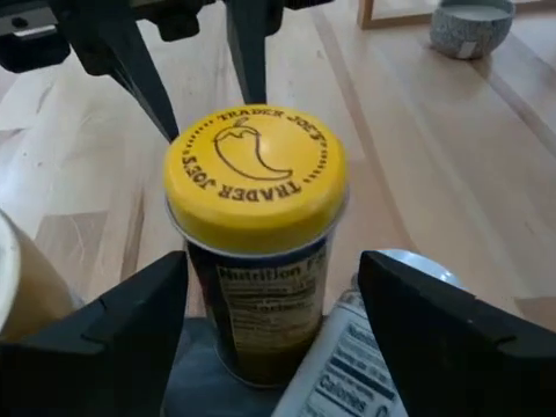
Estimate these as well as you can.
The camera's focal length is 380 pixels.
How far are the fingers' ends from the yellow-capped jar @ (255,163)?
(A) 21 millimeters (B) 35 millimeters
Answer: (B) 35 millimeters
